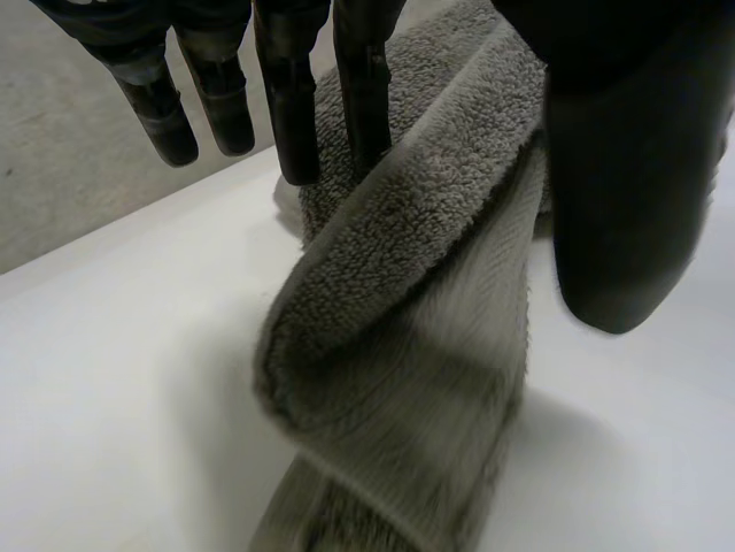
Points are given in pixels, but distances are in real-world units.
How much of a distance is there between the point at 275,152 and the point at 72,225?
0.28m

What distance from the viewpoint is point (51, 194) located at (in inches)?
21.66

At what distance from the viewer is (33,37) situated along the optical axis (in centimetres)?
50.6

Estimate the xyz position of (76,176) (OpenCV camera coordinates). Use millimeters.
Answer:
(-366, -130, 561)

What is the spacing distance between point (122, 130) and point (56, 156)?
0.270ft

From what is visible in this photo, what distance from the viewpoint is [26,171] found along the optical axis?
53.1cm

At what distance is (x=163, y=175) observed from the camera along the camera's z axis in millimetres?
619

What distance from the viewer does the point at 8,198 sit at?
1.731 ft

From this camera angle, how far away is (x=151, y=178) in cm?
61.2

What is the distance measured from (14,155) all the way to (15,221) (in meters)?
0.08

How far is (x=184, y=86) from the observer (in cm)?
60.8

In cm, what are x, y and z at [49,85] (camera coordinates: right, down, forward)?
(-37.4, -22.8, 52.4)

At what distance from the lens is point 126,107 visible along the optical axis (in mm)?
575

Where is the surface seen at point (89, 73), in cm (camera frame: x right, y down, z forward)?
(-34.0, -25.2, 54.3)

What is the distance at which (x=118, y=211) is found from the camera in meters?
0.60
